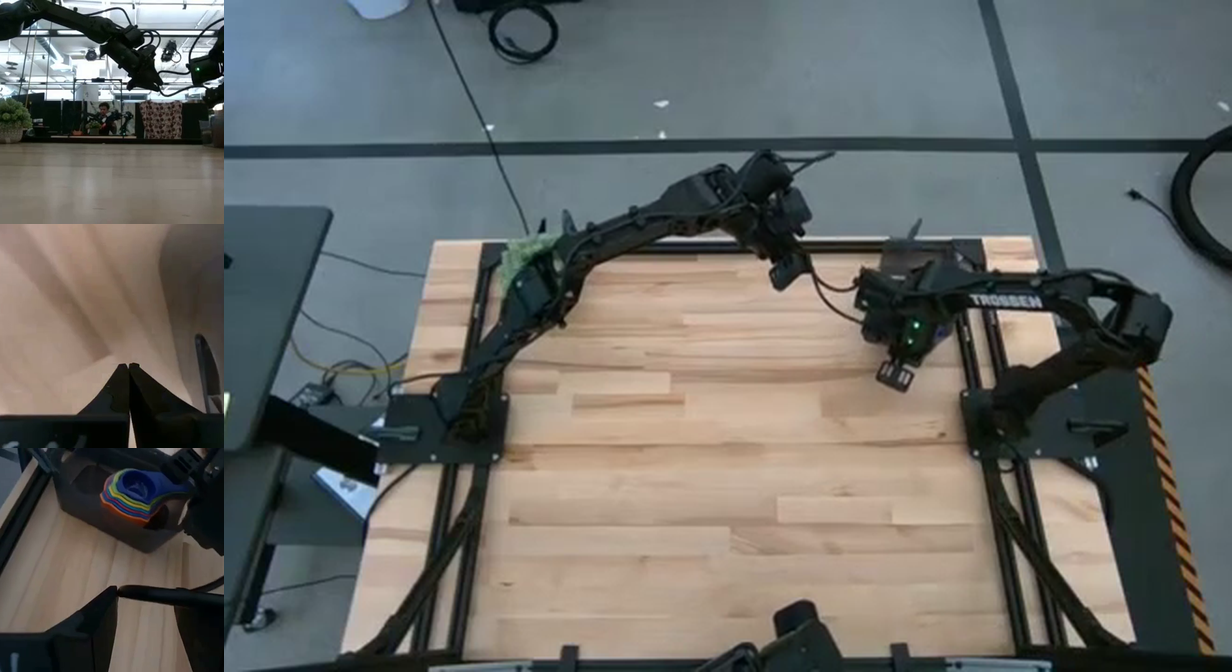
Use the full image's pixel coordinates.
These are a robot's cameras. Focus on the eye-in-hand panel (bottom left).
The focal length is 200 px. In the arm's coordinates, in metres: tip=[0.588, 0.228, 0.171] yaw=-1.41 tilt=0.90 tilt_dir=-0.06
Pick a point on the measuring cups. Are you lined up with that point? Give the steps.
Measuring cups: pixel (132, 493)
Going straight down, the gripper lands at: (102, 643)
Error right in the picture ≈ 0.014 m
Error up in the picture ≈ 0.172 m
Picture right, in the arm's axes = (cos(yaw), sin(yaw)) = (cos(-1.41), sin(-1.41)) = (0.160, -0.987)
Picture up, in the arm's axes = (-sin(yaw), cos(yaw)) = (0.987, 0.160)
Move = error right × picture right + error up × picture up = 0.014 × (0.160, -0.987) + 0.172 × (0.987, 0.160) = (0.172, 0.014) m
New position = tip + move = (0.588, 0.228) + (0.172, 0.014) = (0.760, 0.242) m
Distance to move = √(0.172² + 0.014²) = 0.173 m
Lined up (within 0.02 m)? 0.173 ≥ 0.02, so no
